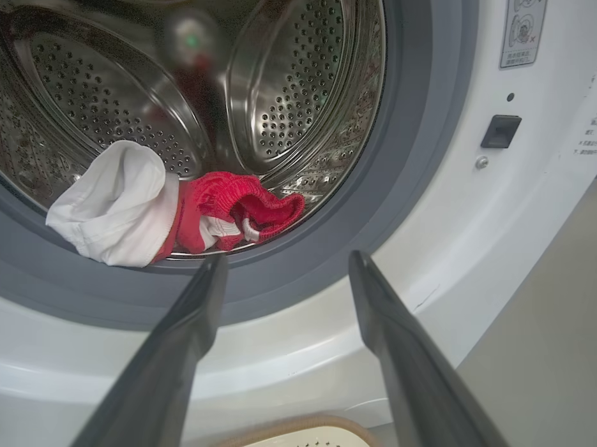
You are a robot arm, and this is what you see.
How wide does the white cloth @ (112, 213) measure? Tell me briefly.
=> I'd estimate 0.096 meters.
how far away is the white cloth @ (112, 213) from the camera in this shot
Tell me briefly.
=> It's about 0.244 meters away.
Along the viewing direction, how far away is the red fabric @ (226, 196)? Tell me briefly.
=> The red fabric @ (226, 196) sits about 0.253 meters away.
